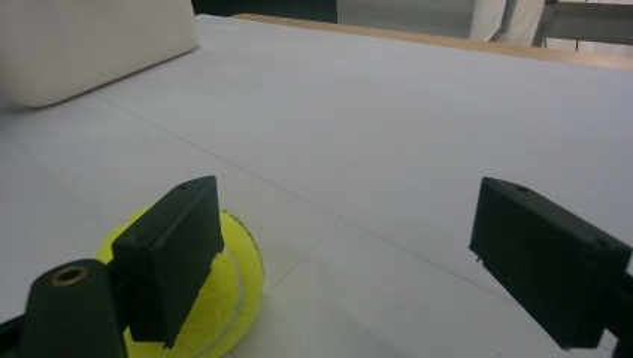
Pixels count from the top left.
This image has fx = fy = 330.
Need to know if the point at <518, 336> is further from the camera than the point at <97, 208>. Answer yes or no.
no

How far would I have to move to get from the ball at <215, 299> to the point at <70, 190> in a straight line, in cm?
19.5

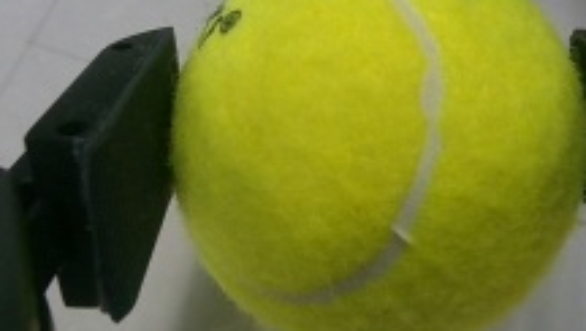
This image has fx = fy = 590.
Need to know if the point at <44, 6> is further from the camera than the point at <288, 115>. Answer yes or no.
yes

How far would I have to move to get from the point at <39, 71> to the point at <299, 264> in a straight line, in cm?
9.8

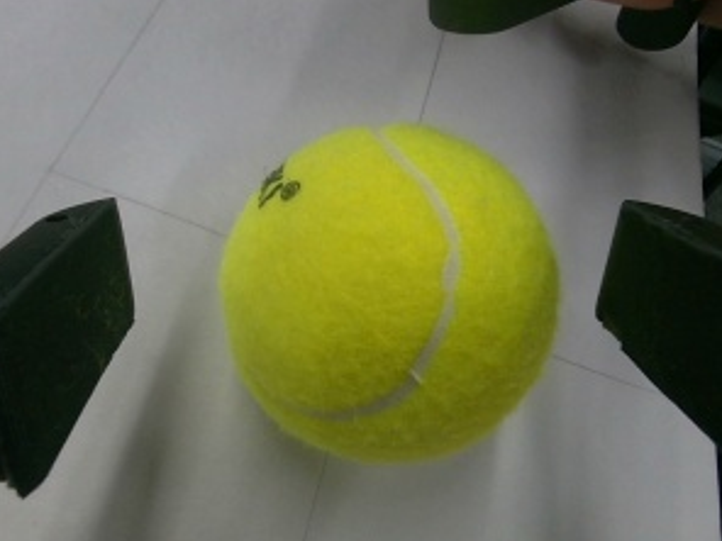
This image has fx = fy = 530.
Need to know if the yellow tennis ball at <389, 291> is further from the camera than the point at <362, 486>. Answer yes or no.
no

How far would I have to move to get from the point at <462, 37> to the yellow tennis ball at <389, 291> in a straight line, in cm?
15.7

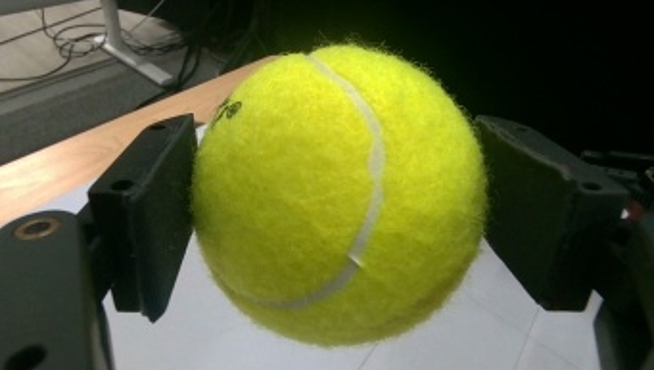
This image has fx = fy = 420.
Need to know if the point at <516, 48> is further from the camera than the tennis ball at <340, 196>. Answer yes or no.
yes

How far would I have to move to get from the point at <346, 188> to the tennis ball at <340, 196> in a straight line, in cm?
0.2

